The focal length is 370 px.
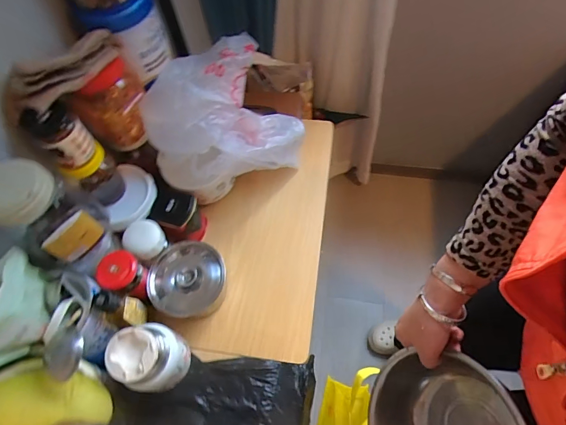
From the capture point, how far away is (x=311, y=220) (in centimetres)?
76.5

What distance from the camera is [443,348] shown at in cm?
44.2

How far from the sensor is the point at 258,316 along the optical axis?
65.4cm

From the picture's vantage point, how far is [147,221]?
2.029ft

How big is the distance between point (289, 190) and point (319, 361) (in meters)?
0.577

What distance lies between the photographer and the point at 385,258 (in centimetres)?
122.7

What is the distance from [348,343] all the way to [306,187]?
0.573 m

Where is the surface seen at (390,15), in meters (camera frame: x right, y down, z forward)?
(0.248, -0.455, 0.856)

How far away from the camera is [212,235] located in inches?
27.64

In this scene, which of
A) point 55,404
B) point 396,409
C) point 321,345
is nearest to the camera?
point 55,404

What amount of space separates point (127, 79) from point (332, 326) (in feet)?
2.839

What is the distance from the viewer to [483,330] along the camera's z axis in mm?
684

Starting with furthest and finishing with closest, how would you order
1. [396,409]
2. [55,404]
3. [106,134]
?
1. [106,134]
2. [396,409]
3. [55,404]

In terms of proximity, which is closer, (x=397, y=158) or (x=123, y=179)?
(x=123, y=179)

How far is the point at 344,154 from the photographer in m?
1.188

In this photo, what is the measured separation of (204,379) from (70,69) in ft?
1.609

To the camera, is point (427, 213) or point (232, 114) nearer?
point (232, 114)

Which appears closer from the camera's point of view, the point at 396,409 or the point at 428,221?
the point at 396,409

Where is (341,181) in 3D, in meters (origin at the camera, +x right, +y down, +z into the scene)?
(0.201, -0.105, 1.267)

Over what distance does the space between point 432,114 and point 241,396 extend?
33.79 inches

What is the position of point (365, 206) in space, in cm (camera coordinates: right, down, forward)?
(28.3, -2.1, 127.3)

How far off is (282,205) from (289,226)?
0.145ft

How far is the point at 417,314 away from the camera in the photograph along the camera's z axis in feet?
1.453
